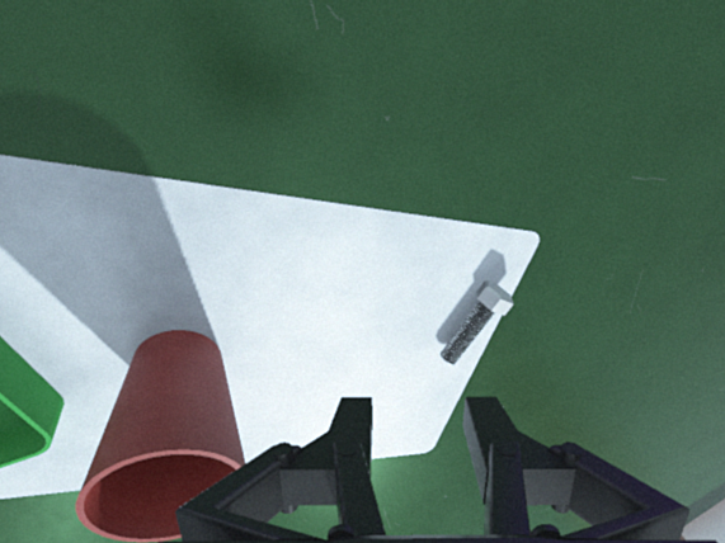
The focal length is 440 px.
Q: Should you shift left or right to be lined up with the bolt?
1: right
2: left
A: 1: right
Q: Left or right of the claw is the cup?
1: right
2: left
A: 2: left
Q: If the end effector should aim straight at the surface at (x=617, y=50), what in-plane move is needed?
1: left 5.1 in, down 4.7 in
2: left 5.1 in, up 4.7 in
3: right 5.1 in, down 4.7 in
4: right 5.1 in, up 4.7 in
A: 4: right 5.1 in, up 4.7 in
